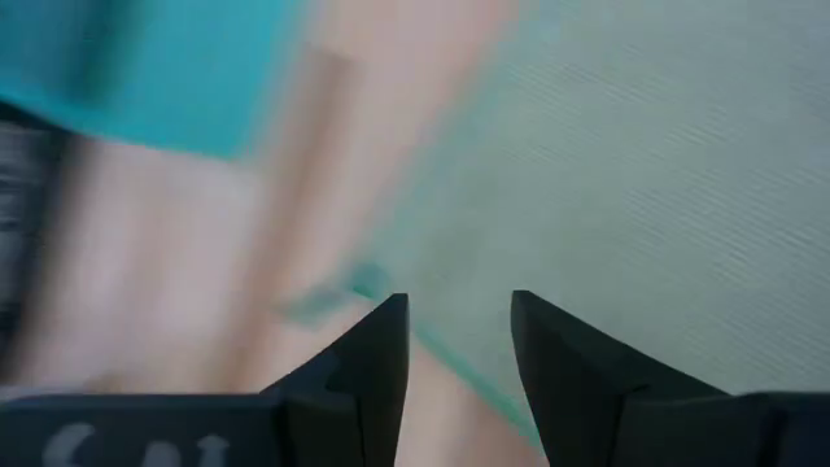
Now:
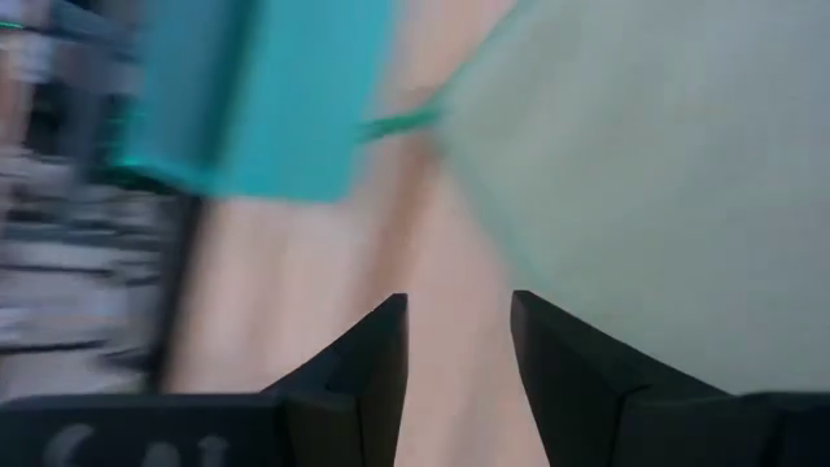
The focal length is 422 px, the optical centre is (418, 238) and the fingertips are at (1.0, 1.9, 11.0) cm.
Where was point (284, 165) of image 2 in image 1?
[177, 108]
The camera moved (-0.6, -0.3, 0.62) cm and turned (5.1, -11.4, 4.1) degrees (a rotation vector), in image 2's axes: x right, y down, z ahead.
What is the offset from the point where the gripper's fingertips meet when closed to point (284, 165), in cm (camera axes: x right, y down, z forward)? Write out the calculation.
Same point in image 1: (177, 108)
Lens distortion: small
With the camera's turn undone = (177, 108) rotated by (-5.1, 11.4, -4.1) degrees = (275, 170)
Shift in x = 275 - 284 = -9 px, too small to triangulate
Depth by eye ≈ 20.1 cm
Right of the camera = (x - centre x) × depth / focal length = (284 - 418) × 20.1 / 422 = -6.4 cm
Down from the camera = (y - centre y) × depth / focal length = (165 - 238) × 20.1 / 422 = -3.5 cm
From the fingertips = (right, down, depth) - fingertips = (-6.4, -3.5, 20.1) - (1.0, 1.9, 11.0) = (-7.4, -5.4, 9.1) cm
Would closing now pinch that exact spot? no
